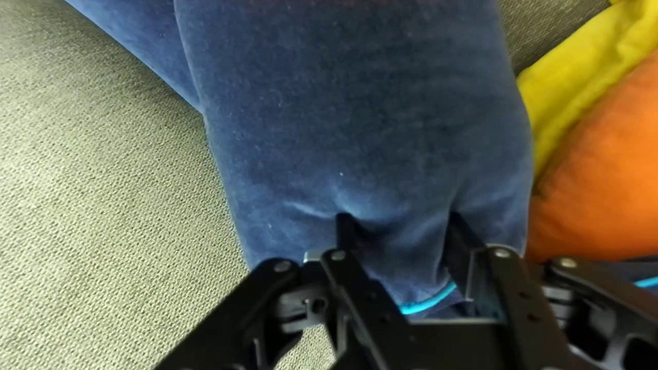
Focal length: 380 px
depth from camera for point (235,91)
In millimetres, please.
around 161 mm
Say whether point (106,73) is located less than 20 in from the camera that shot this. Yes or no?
yes
